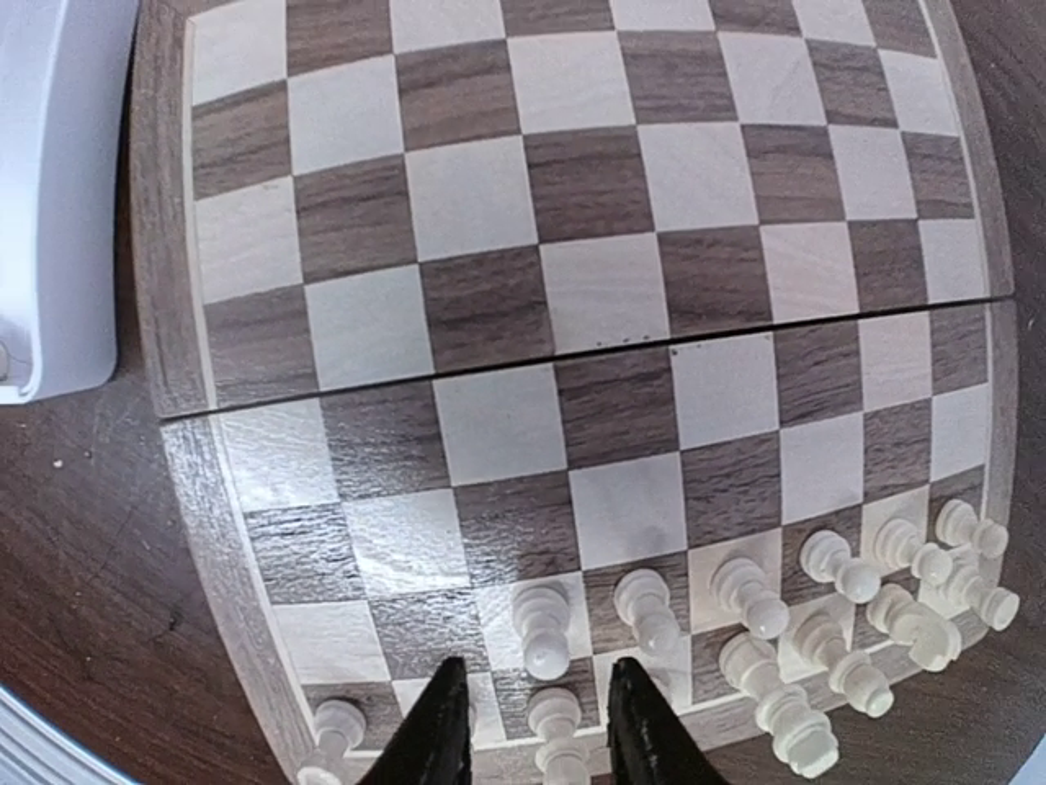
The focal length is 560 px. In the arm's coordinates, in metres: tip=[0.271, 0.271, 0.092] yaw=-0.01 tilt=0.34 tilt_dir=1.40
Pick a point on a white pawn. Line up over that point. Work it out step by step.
White pawn: at (801, 731)
Spot straight below the gripper: (528, 573)
Error right in the image ≈ 0.066 m
Error up in the image ≈ -0.034 m
Image right, in the arm's axes = (cos(yaw), sin(yaw)) = (cos(-0.01), sin(-0.01)) = (1.000, -0.010)
Image up, in the arm's axes = (-sin(yaw), cos(yaw)) = (0.010, 1.000)
Move = error right × image right + error up × image up = 0.066 × (1.000, -0.010) + (-0.034) × (0.010, 1.000) = (0.066, -0.035) m
Goal = tip + move = (0.271, 0.271) + (0.066, -0.035) = (0.337, 0.236) m
Distance to move = √(0.066² + (-0.035)²) = 0.075 m
Lined up before the move (within 0.02 m)? 0.075 ≥ 0.02, so no
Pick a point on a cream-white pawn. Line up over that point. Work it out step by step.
Cream-white pawn: at (819, 641)
Spot straight below the gripper: (528, 573)
Error right in the image ≈ 0.091 m
Error up in the image ≈ -0.031 m
Image right, in the arm's axes = (cos(yaw), sin(yaw)) = (cos(-0.01), sin(-0.01)) = (1.000, -0.010)
Image up, in the arm's axes = (-sin(yaw), cos(yaw)) = (0.010, 1.000)
Move = error right × image right + error up × image up = 0.091 × (1.000, -0.010) + (-0.031) × (0.010, 1.000) = (0.091, -0.032) m
Goal = tip + move = (0.271, 0.271) + (0.091, -0.032) = (0.362, 0.239) m
Distance to move = √(0.091² + (-0.032)²) = 0.096 m
Lined up before the move (within 0.02 m)? 0.096 ≥ 0.02, so no
